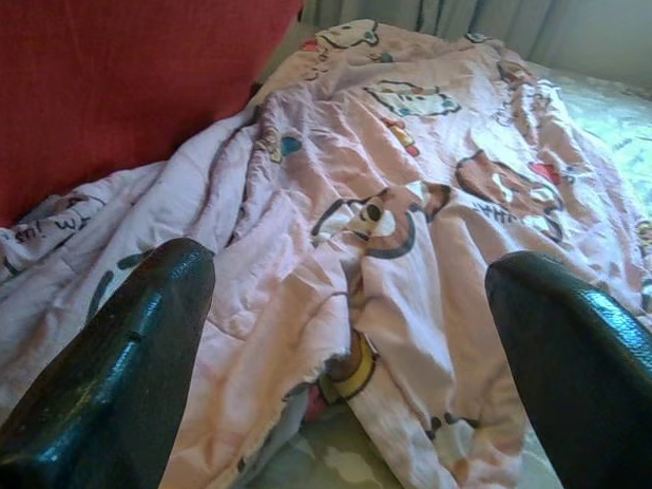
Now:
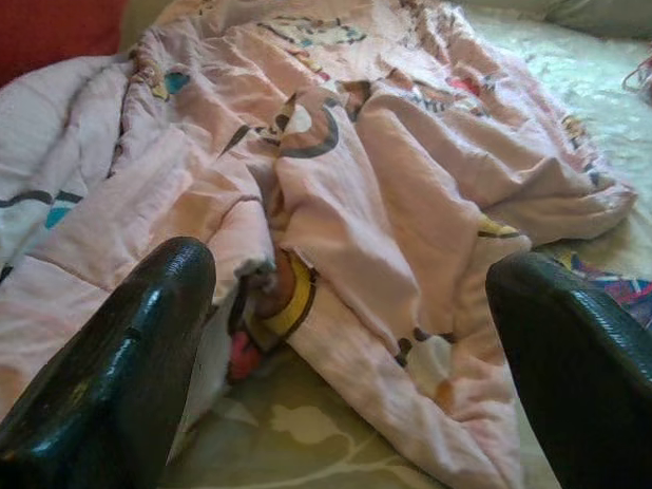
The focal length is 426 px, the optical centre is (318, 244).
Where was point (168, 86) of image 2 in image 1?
[282, 148]
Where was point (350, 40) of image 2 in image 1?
[445, 111]
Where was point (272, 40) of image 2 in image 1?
[374, 108]
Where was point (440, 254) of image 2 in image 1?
[479, 354]
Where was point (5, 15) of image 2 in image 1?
[181, 102]
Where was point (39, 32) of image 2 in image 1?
[198, 109]
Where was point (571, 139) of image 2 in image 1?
[640, 247]
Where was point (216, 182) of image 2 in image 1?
[317, 272]
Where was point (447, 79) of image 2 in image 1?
[530, 163]
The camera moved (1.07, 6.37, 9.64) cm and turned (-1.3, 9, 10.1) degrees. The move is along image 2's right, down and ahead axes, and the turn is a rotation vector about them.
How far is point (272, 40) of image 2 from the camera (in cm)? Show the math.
Match in image 1: (374, 108)
Lens distortion: small
Without the rotation = (374, 108) rotated by (1.3, -9, -10.1) degrees = (282, 96)
Disparity in y = 96 - 40 = 56 px
Pixels from centre = 96 - 244 = -148 px
Depth = (focal length · move down - pixels from centre · move ahead) / disparity = (426 · 6.37 - (-148) · 9.64) / 56 = (2713.62 - (-1426.72)) / 56 = 4140.34 / 56 = 73.9 cm
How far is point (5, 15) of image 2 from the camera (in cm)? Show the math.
Match in image 1: (181, 102)
Lens distortion: small
Without the rotation = (181, 102) rotated by (1.3, -9, -10.1) degrees = (75, 115)
Disparity in y = 115 - 15 = 100 px
Pixels from centre = 115 - 244 = -129 px
Depth = (focal length · move down - pixels from centre · move ahead) / disparity = (426 · 6.37 - (-129) · 9.64) / 100 = (2713.62 - (-1243.56)) / 100 = 3957.18 / 100 = 39.6 cm
